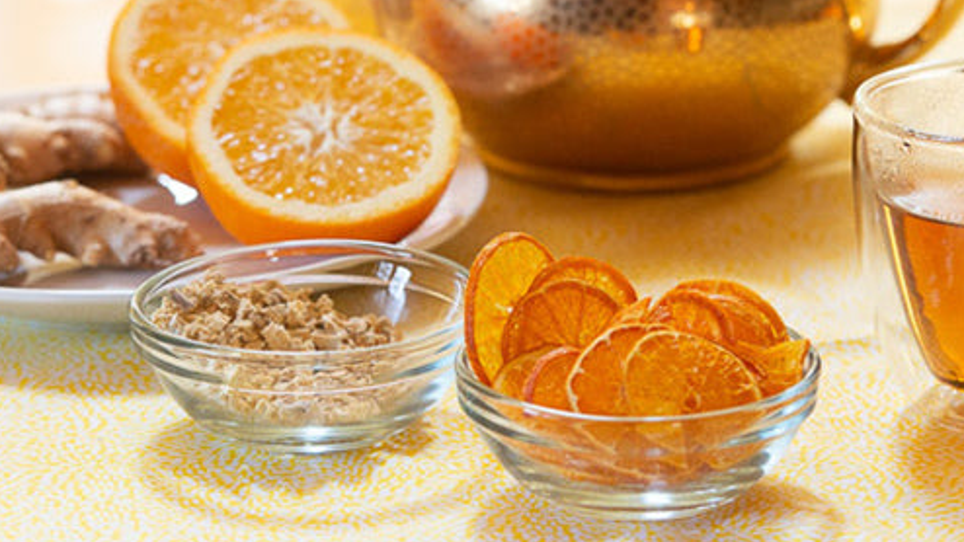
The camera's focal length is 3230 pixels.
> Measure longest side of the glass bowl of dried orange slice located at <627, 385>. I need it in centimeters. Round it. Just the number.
8
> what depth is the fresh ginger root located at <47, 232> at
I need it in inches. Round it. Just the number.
36
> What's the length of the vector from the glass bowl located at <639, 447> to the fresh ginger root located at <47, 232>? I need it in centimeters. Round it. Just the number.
23
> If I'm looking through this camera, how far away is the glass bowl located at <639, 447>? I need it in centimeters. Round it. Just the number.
78
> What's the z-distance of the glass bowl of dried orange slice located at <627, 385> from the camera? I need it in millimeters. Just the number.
787
